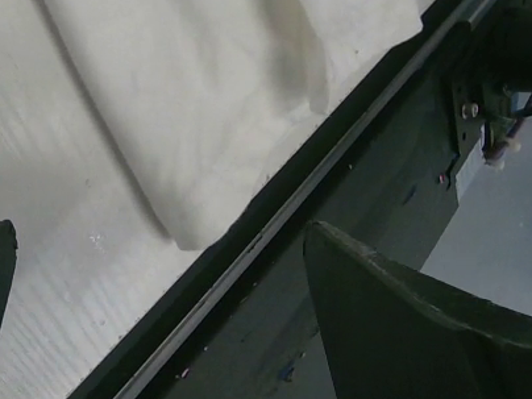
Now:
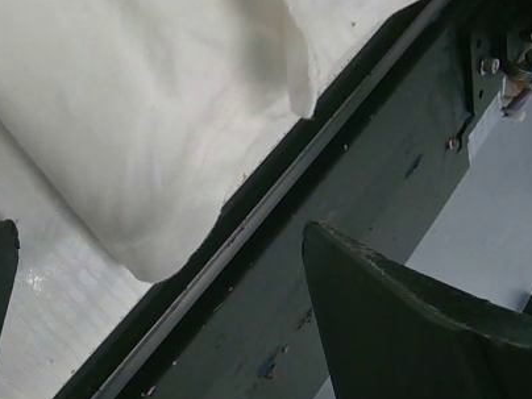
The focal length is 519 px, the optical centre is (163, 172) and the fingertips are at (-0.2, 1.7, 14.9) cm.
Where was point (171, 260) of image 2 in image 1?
[214, 228]
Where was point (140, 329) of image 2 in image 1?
[176, 312]
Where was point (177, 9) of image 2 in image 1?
[222, 17]
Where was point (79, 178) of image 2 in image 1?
[143, 143]
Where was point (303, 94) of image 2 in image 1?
[322, 94]
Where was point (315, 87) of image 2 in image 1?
[331, 90]
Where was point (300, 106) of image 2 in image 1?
[320, 104]
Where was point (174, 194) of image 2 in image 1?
[216, 171]
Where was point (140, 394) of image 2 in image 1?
[174, 376]
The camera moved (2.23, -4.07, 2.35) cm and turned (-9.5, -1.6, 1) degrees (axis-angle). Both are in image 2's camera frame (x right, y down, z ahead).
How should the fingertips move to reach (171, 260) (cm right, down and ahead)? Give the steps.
In image 1: (214, 228)
Lens distortion: small
Without the rotation = (214, 228) rotated by (9.5, 1.6, -1) degrees = (229, 141)
Parallax in y = 141 - 260 = -119 px
Pixels from centre = 141 - 172 = -31 px
Depth = (focal length * move down - pixels from centre * move ahead) / parallax = (519 * (-4.07) - (-31) * 2.35) / (-119) = (-2112.33 - (-72.85)) / (-119) = -2039.48 / (-119) = 17.1 cm
Right of the camera = (x - centre x) * depth / focal length = (171 - 163) * 17.1 / 519 = 0.3 cm
Down from the camera = (y - centre y) * depth / focal length = (260 - 172) * 17.1 / 519 = 2.9 cm
From the fingertips = (right, down, depth) - fingertips = (0.3, 2.9, 17.1) - (-0.2, 1.7, 14.9) = (0.5, 1.2, 2.2) cm
Between the fingers? no
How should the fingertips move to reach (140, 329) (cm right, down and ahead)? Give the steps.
In image 1: (176, 312)
Lens distortion: small
Without the rotation = (176, 312) rotated by (9.5, 1.6, -1) degrees = (192, 223)
Parallax in y = 223 - 329 = -106 px
Pixels from centre = 223 - 172 = 51 px
Depth = (focal length * move down - pixels from centre * move ahead) / parallax = (519 * (-4.07) - 51 * 2.35) / (-106) = (-2112.33 - 119.85) / (-106) = -2232.18 / (-106) = 21.1 cm
Right of the camera = (x - centre x) * depth / focal length = (140 - 163) * 21.1 / 519 = -0.9 cm
Down from the camera = (y - centre y) * depth / focal length = (329 - 172) * 21.1 / 519 = 6.4 cm
From the fingertips = (right, down, depth) - fingertips = (-0.9, 6.4, 21.1) - (-0.2, 1.7, 14.9) = (-0.7, 4.7, 6.2) cm
Between the fingers? no
